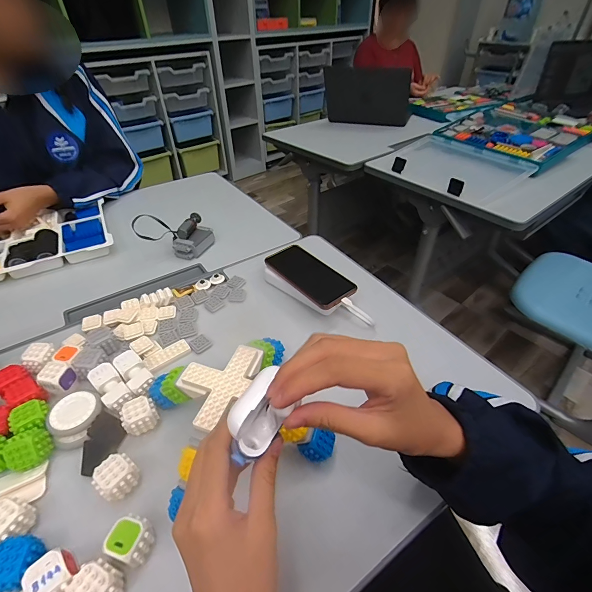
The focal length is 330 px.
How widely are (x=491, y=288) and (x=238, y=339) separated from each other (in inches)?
56.32

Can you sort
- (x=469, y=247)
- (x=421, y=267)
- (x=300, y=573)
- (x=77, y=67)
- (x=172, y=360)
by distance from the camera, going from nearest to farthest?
(x=300, y=573) < (x=172, y=360) < (x=77, y=67) < (x=421, y=267) < (x=469, y=247)

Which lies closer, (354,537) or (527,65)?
(354,537)

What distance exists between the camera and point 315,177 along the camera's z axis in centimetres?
126.3

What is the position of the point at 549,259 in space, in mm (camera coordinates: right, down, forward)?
(841, -122, 1103)

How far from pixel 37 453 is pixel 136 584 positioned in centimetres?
17.1

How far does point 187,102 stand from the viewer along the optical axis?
6.816 feet

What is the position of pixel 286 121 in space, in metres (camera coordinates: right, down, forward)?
(-0.080, -1.392, 2.642)

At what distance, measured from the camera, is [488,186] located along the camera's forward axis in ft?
3.431

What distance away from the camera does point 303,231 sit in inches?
57.08

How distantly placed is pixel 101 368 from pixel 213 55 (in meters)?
2.253

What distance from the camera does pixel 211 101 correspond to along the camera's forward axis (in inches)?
85.48

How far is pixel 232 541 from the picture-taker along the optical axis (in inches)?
7.99

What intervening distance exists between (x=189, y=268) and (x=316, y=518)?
18.91 inches

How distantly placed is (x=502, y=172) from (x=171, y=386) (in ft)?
3.519

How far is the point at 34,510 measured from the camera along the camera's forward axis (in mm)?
334

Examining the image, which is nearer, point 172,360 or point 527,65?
point 172,360

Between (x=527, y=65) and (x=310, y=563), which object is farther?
(x=527, y=65)

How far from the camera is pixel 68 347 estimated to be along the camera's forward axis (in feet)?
1.506

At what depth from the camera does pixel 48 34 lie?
29.02 inches

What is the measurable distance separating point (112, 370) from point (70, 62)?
2.733 ft

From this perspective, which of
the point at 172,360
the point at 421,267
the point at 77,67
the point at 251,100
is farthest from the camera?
the point at 251,100

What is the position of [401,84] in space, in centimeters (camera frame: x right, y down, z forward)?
(39.1, -78.8, 123.6)
